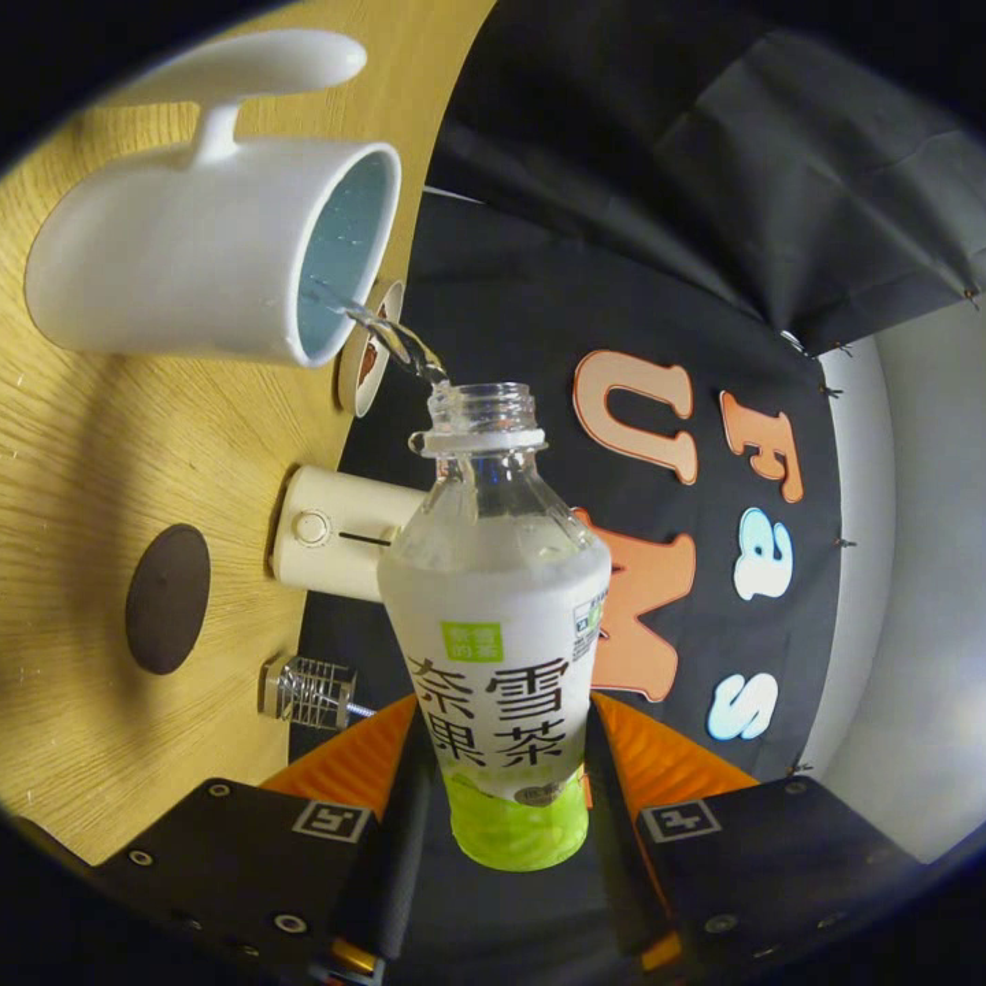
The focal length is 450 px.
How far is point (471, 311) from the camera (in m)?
0.661
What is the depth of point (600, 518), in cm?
69.2
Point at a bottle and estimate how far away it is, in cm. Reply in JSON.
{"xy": [496, 563], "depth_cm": 8.6}
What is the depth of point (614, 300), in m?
0.748
